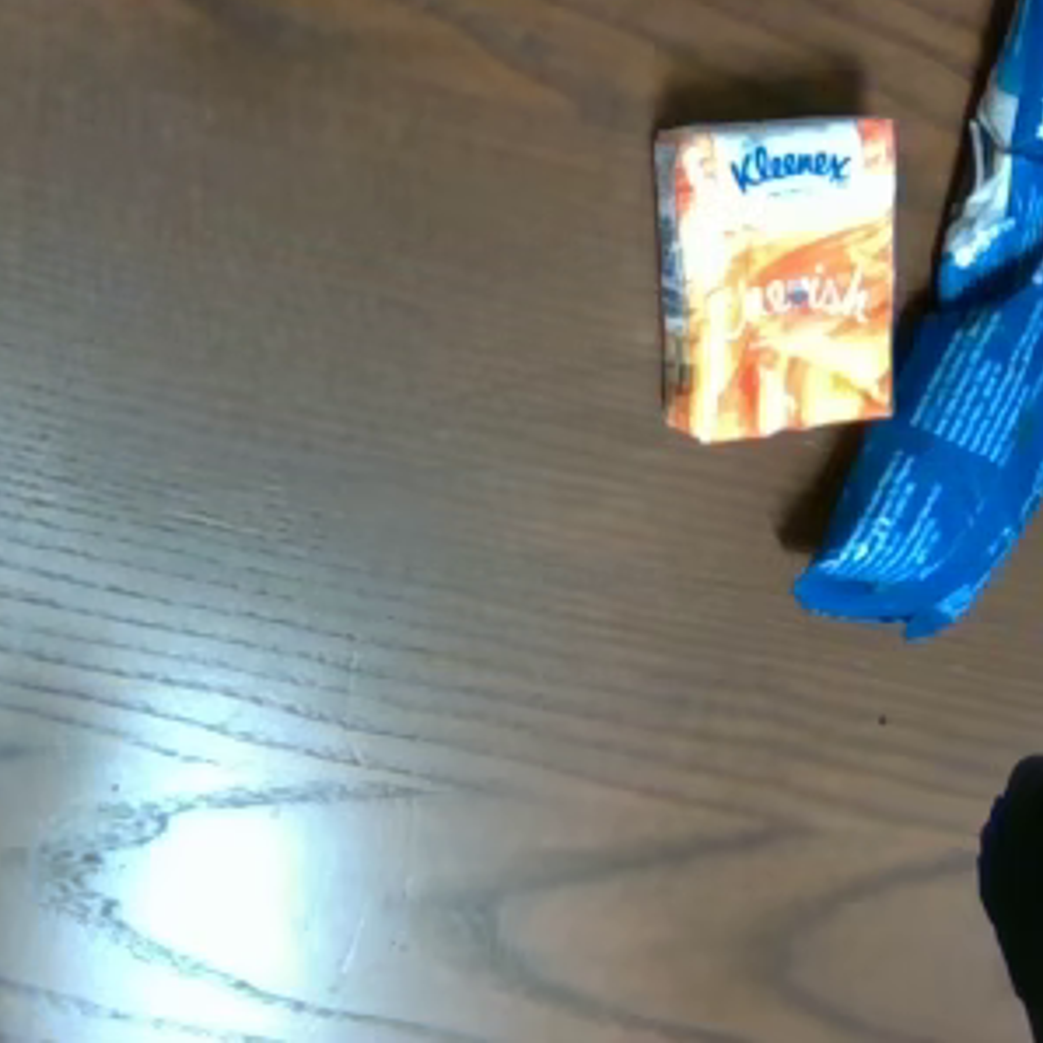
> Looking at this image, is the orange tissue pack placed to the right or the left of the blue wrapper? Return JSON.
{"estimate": "left"}
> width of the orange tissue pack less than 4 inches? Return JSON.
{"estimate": true}
